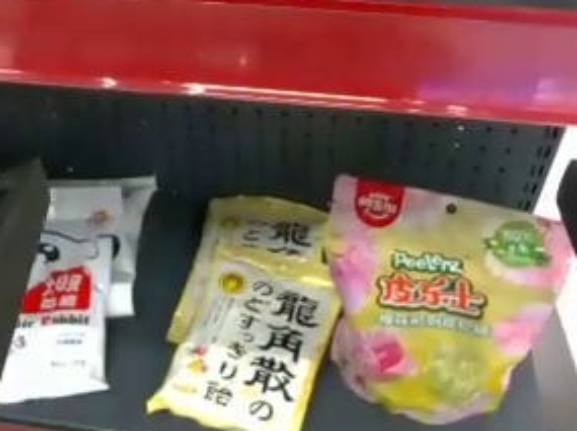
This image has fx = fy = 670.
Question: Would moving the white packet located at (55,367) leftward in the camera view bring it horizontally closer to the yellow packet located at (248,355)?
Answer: no

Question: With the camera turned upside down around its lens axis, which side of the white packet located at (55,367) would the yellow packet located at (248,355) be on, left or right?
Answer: left

